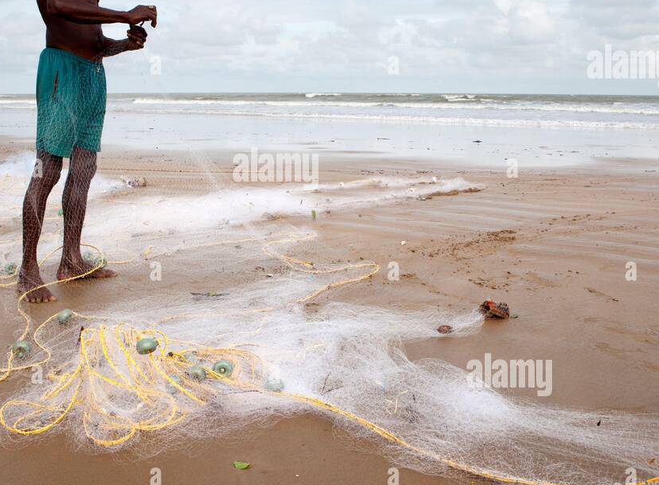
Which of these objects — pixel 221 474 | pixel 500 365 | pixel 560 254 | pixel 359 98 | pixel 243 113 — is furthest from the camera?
pixel 359 98

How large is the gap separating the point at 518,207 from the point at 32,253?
4.59 m

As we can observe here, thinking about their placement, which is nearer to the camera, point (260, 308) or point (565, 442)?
point (565, 442)

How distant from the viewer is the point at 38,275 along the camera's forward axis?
11.4 feet

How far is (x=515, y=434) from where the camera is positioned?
2.19 meters

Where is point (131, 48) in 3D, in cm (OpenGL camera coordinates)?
(-112, 110, -352)

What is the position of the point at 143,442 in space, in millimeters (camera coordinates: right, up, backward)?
(-605, -648, -2081)

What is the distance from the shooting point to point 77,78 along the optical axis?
343 centimetres

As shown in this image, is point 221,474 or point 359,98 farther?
point 359,98

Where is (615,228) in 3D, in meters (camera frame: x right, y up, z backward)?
(2.30, 0.12, -5.41)

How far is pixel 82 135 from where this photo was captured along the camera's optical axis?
3.57m

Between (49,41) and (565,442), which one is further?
(49,41)

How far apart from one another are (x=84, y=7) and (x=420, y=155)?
8.97m

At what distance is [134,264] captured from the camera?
415 centimetres

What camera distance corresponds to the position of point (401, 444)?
2.11 meters

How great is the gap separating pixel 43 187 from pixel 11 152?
890 centimetres

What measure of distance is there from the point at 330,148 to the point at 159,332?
1027 cm

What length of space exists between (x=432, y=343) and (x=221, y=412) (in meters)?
1.11

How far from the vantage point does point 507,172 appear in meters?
9.18

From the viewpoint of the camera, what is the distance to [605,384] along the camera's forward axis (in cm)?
263

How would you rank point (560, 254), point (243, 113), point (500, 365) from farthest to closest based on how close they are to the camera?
point (243, 113), point (560, 254), point (500, 365)

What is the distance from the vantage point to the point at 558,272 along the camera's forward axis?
13.6 feet

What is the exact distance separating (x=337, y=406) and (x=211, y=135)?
46.3 feet
